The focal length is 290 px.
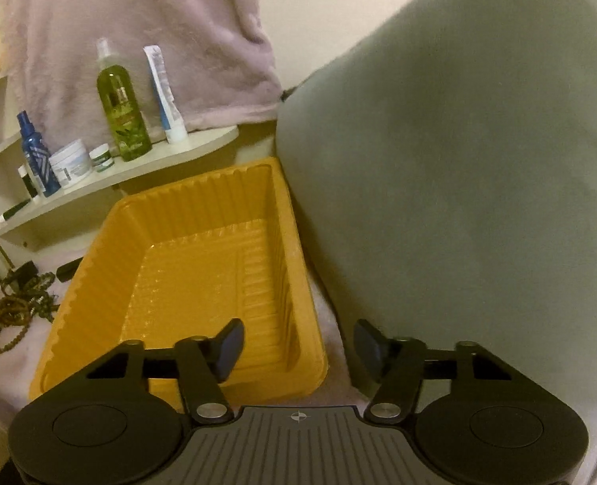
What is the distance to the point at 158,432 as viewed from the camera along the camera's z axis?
44 millimetres

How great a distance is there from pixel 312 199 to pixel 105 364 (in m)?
0.182

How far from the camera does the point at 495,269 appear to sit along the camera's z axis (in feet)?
0.335

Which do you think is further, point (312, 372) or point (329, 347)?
point (329, 347)

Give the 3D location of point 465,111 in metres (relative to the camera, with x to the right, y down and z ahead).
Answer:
(0.071, -0.057, 0.102)

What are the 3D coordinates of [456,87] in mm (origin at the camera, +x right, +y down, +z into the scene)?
(70, -69, 103)

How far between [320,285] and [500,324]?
0.523 ft

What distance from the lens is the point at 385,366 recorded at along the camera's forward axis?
8.9cm

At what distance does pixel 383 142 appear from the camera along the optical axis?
0.480 ft

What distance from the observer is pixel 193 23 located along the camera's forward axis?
27.3cm

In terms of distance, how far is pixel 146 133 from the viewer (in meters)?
0.341

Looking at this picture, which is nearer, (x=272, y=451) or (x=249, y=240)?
(x=272, y=451)

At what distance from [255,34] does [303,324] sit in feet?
1.138

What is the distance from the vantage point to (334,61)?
21.3 cm

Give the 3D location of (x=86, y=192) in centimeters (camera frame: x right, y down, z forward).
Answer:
(-28.8, -7.0, 32.2)

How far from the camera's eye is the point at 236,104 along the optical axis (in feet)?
1.160

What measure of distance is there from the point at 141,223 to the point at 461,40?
363mm

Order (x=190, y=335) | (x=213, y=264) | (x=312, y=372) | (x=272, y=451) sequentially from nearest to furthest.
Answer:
(x=272, y=451) < (x=312, y=372) < (x=190, y=335) < (x=213, y=264)

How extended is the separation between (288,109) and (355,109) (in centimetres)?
13.9

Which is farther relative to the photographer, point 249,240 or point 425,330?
point 249,240

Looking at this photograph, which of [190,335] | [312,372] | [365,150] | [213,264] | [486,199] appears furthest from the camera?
[213,264]

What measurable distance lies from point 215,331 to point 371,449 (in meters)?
0.209

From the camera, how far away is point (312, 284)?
0.248m
